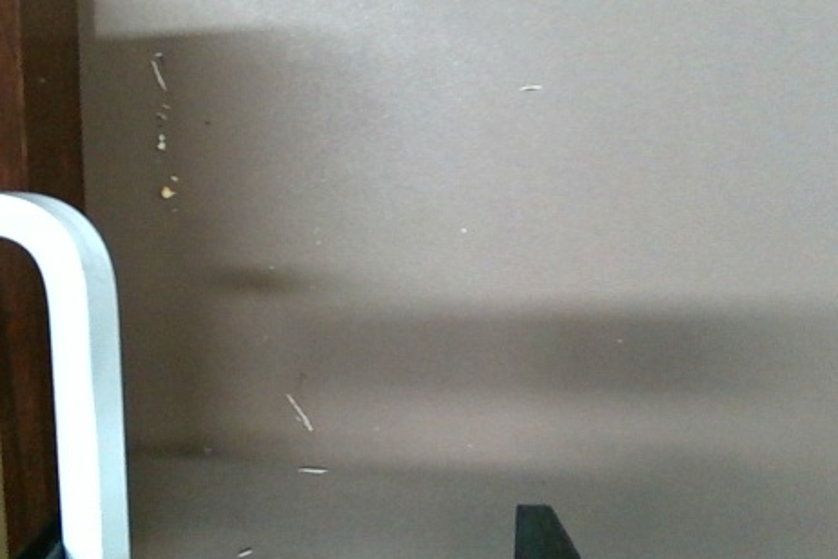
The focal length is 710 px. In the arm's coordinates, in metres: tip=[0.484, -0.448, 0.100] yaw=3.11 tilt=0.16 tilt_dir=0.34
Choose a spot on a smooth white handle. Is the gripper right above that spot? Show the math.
Smooth white handle: pixel (64, 244)
Where the gripper would land: (369, 376)
Offset right in the image ≈ -0.034 m
Offset up in the image ≈ 0.071 m
Image right, in the arm's axes = (cos(yaw), sin(yaw)) = (cos(3.11), sin(3.11)) = (-1.000, 0.032)
Image up, in the arm's axes = (-sin(yaw), cos(yaw)) = (-0.032, -1.000)
Move = offset right × image right + offset up × image up = -0.034 × (-1.000, 0.032) + 0.071 × (-0.032, -1.000) = (0.032, -0.072) m
Target = tip + move = (0.484, -0.448) + (0.032, -0.072) = (0.516, -0.520) m
Distance to move = √(0.032² + (-0.072)²) = 0.079 m
Lined up (within 0.02 m)? 0.079 ≥ 0.02, so no
